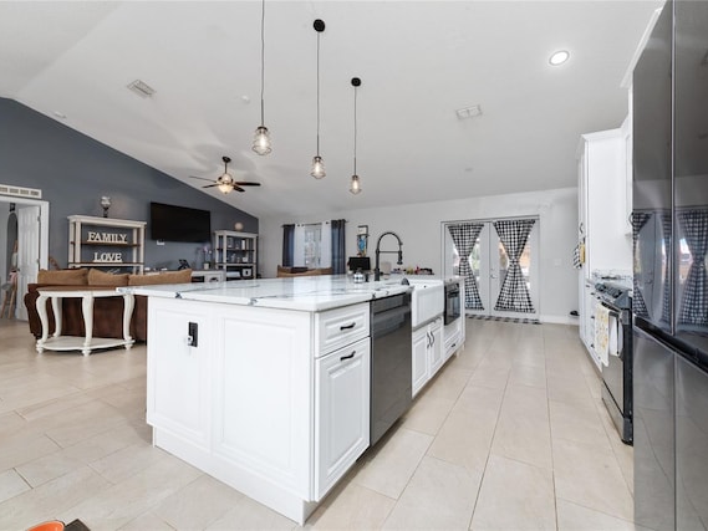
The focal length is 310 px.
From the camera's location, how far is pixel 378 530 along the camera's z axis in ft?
4.04

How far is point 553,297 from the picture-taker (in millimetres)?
5705

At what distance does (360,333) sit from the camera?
1.52 metres

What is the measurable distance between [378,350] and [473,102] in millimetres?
3377

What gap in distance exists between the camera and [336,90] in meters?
3.76

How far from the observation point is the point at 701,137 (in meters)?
0.69

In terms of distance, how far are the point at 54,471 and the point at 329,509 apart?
142 centimetres

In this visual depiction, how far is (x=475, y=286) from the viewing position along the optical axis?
6429mm

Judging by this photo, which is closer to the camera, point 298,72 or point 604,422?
point 604,422

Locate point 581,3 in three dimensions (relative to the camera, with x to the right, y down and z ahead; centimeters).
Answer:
(177, -205, 249)

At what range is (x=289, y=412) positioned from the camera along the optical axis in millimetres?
1266

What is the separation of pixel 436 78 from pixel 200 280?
21.5 feet

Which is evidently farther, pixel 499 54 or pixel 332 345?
pixel 499 54

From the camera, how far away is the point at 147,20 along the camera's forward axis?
3148 mm

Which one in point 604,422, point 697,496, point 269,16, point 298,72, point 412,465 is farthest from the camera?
point 298,72

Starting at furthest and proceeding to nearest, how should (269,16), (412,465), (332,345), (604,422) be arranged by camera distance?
(269,16)
(604,422)
(412,465)
(332,345)

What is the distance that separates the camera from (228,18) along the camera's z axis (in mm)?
2995

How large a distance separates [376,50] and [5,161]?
6.16m

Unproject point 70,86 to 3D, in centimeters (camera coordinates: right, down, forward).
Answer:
(-412, -259, 442)

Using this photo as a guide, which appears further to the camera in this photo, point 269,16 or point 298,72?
point 298,72

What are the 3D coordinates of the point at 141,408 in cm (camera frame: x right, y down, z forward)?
(-153, 103, 220)

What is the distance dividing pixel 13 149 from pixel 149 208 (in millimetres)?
2218

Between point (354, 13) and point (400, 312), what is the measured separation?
2.67 metres
